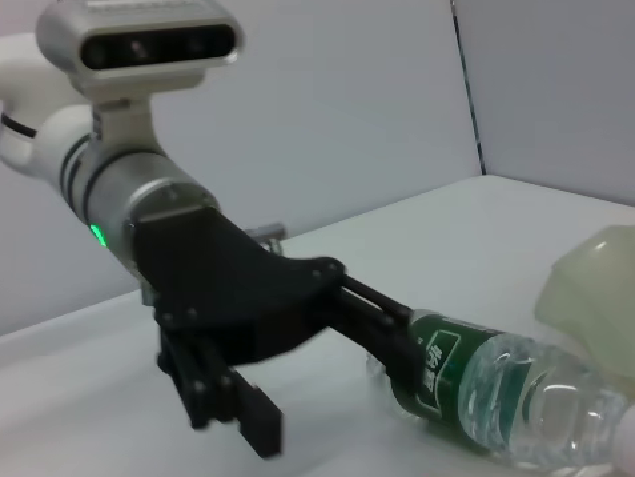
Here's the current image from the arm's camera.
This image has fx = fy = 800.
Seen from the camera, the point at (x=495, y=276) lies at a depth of 66.9cm.
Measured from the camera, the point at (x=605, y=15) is 70.0cm away.
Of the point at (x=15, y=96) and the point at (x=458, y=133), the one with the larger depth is the point at (x=458, y=133).
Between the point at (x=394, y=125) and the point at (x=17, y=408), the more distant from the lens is the point at (x=394, y=125).
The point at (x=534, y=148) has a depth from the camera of 86.2cm.
